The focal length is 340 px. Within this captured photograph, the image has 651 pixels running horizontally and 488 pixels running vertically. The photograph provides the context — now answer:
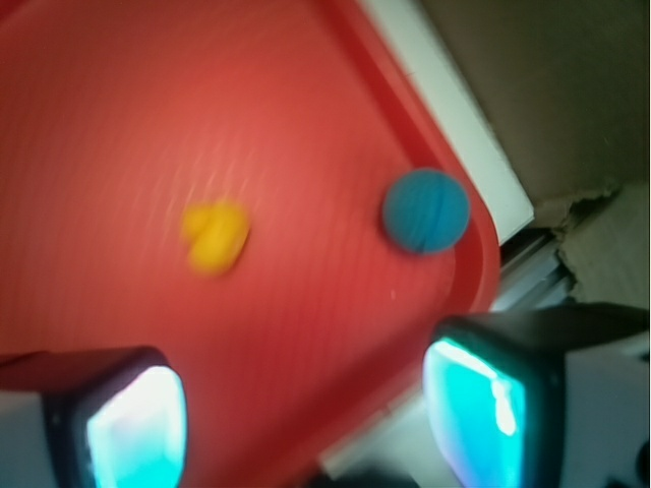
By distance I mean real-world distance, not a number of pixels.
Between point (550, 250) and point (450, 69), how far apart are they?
12.4 cm

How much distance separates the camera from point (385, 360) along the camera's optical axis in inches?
6.97

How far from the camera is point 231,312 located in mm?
168

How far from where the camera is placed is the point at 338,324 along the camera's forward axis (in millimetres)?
177

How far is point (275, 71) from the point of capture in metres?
0.175

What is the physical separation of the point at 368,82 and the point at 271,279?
0.116 metres

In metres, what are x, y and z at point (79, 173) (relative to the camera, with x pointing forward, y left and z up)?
(0.158, 0.112, 0.037)

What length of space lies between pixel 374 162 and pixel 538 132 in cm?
9.0

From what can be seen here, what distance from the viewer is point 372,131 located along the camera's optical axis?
18.3cm

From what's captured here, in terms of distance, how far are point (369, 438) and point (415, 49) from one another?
224mm

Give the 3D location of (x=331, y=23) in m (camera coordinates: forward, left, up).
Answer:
(0.175, -0.012, 0.122)

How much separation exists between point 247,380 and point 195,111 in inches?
5.49

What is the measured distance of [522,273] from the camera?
0.192 meters

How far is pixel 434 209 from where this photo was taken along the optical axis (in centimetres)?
15.1

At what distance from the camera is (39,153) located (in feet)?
0.507

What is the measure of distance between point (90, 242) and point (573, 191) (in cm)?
25.5

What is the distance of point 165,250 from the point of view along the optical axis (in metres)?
0.164

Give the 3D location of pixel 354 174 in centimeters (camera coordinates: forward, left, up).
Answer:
(18.1, -2.4, 4.0)
